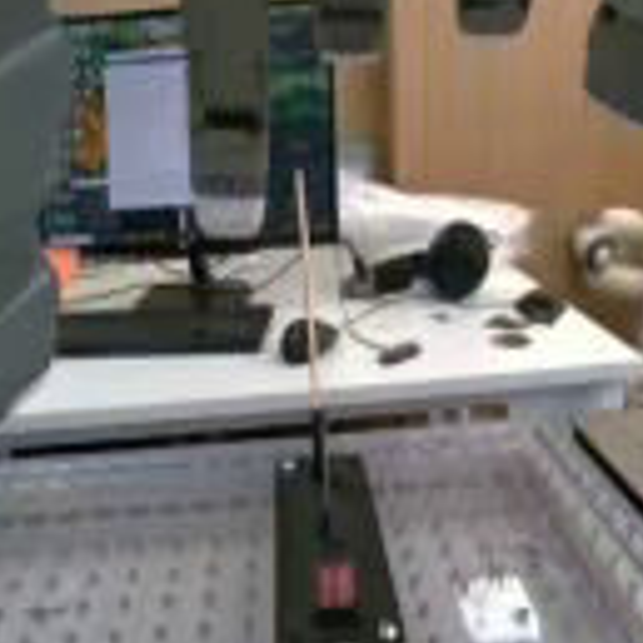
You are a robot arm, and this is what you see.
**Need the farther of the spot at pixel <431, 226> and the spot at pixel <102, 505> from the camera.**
The spot at pixel <431, 226> is further away.

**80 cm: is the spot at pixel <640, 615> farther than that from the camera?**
Nope

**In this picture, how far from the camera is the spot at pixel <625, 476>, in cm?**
That's 50.9 cm.

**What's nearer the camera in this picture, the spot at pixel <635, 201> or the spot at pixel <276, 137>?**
The spot at pixel <276, 137> is closest.

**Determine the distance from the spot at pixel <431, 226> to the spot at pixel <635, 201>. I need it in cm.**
Around 197.1 cm.

